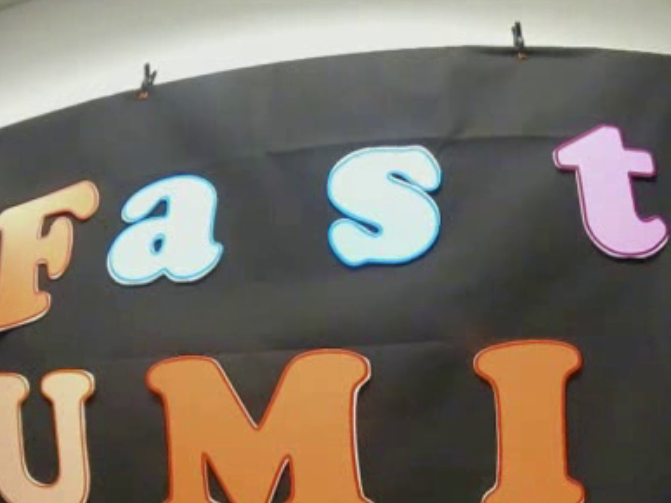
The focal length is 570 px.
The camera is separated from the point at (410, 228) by 0.890 metres.
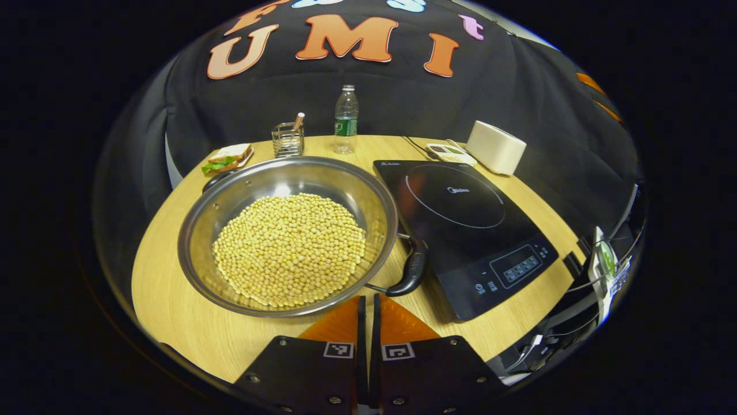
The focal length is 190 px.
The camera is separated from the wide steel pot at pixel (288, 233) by 0.230 metres.
